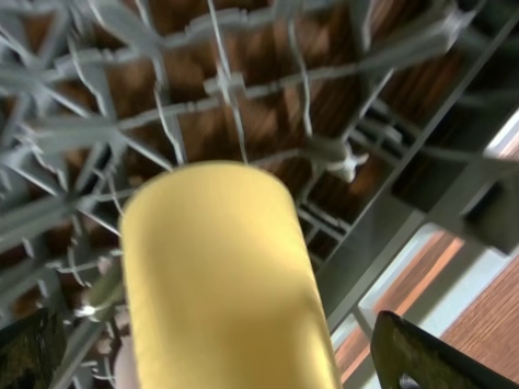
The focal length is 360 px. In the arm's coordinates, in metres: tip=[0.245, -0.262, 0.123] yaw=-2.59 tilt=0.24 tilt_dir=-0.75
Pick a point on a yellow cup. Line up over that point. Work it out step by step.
Yellow cup: pixel (218, 263)
Spot straight below the gripper: (214, 322)
Gap right in the image: about 0.000 m
Gap up in the image: about 0.013 m
Image right, in the arm's axes = (cos(yaw), sin(yaw)) = (cos(-2.59), sin(-2.59)) = (-0.852, -0.524)
Image up, in the arm's axes = (-sin(yaw), cos(yaw)) = (0.524, -0.852)
Move = gap right * image right + gap up * image up = 0.000 * (-0.852, -0.524) + 0.013 * (0.524, -0.852) = (0.007, -0.011) m
Goal = tip + move = (0.245, -0.262) + (0.007, -0.011) = (0.252, -0.273) m
Distance to move = sqrt(0.007^2 + (-0.011)^2) = 0.013 m
Lined up to begin with (within 0.02 m)? 0.013 < 0.02, so yes
